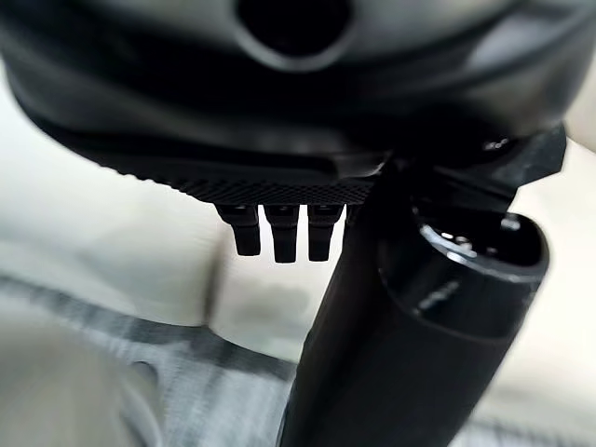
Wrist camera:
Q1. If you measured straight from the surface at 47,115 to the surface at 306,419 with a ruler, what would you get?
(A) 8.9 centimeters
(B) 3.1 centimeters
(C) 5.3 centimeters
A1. A

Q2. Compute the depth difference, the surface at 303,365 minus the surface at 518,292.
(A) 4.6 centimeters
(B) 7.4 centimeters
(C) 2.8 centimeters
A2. C

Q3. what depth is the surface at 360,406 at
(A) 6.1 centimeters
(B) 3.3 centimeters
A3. A

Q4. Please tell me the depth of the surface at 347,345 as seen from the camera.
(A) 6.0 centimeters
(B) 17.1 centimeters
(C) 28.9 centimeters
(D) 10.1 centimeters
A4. A

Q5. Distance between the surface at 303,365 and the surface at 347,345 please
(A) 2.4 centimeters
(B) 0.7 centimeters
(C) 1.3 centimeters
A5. A

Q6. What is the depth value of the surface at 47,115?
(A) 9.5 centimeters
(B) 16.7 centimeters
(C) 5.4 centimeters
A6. C

